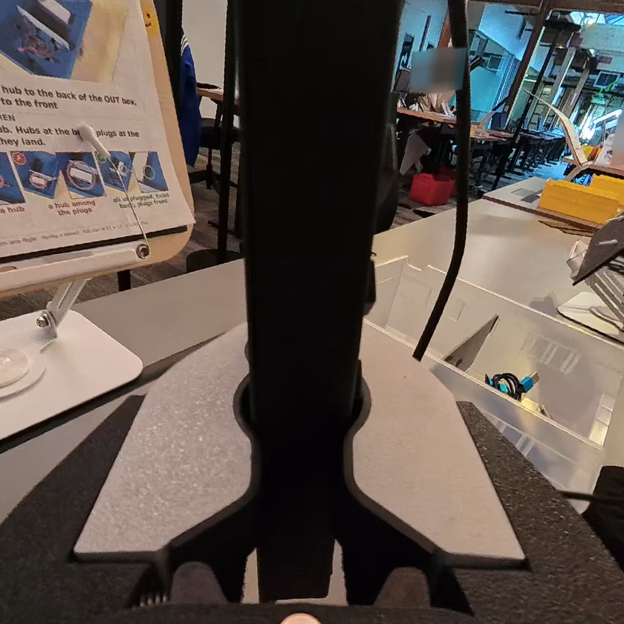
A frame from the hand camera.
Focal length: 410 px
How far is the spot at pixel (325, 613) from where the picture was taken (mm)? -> roughly 48 millimetres
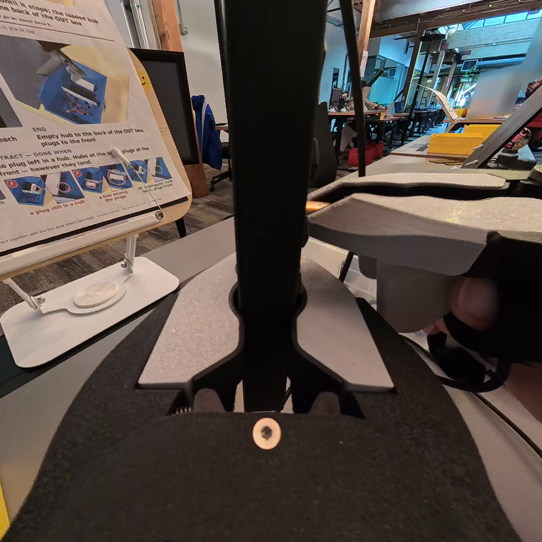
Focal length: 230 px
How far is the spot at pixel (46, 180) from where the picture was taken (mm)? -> roughly 249 millimetres
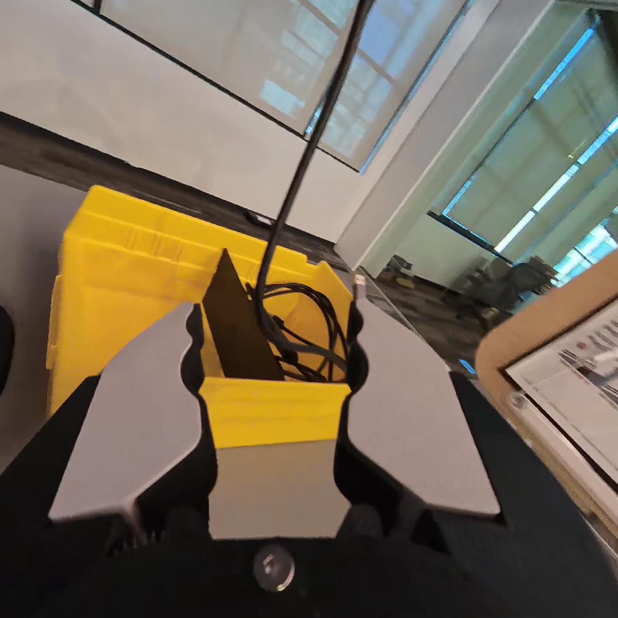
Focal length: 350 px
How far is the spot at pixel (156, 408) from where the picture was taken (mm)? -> roughly 77 millimetres
